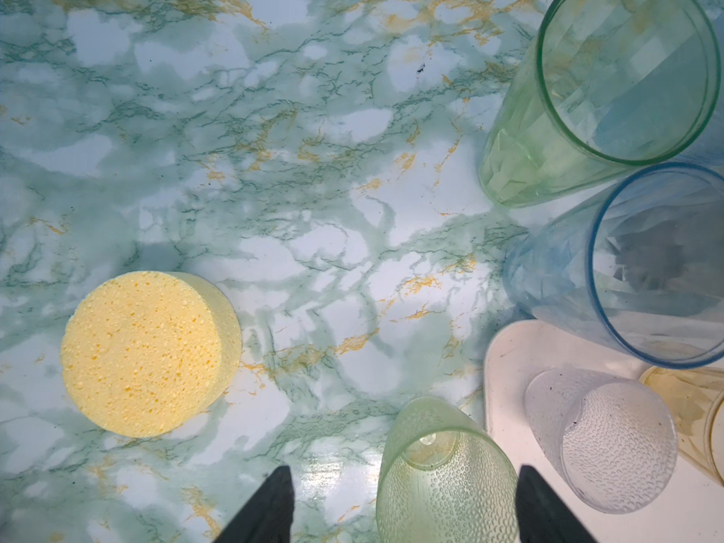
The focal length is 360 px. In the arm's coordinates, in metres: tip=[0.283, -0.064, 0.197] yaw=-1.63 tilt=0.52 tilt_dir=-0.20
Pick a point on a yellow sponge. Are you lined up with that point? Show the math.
Yellow sponge: pixel (152, 343)
Where the gripper would land: (379, 363)
Gap right in the image ≈ -0.152 m
Gap up in the image ≈ 0.020 m
Image right, in the arm's axes = (cos(yaw), sin(yaw)) = (cos(-1.63), sin(-1.63)) = (-0.059, -0.998)
Image up, in the arm's axes = (-sin(yaw), cos(yaw)) = (0.998, -0.059)
Move = gap right × image right + gap up × image up = -0.152 × (-0.059, -0.998) + 0.020 × (0.998, -0.059) = (0.029, 0.151) m
Target = tip + move = (0.283, -0.064) + (0.029, 0.151) = (0.312, 0.087) m
Length of the move = √(0.029² + 0.151²) = 0.154 m
Lined up (within 0.02 m)? 0.154 ≥ 0.02, so no
